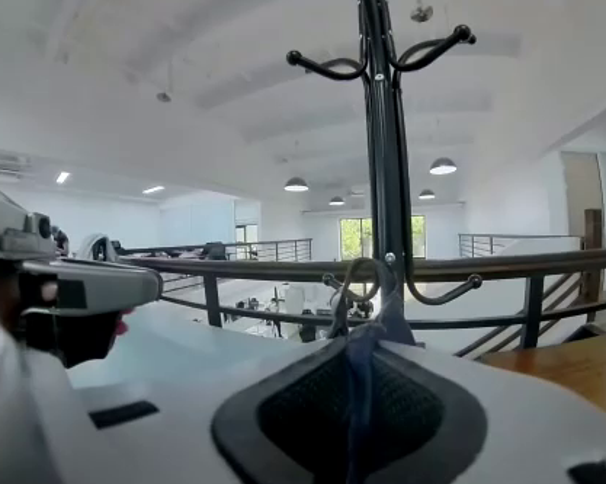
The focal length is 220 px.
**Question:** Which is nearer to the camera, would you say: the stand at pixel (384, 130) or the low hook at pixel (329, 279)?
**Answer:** the stand

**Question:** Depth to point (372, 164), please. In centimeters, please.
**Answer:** 26.4 centimeters

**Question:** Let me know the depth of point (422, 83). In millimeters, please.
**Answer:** 2598 millimeters

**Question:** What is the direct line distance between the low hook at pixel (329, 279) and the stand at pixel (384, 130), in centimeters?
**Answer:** 24.8 centimeters

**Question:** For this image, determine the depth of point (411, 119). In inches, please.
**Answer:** 139.7 inches

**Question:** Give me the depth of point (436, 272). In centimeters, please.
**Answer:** 65.4 centimeters

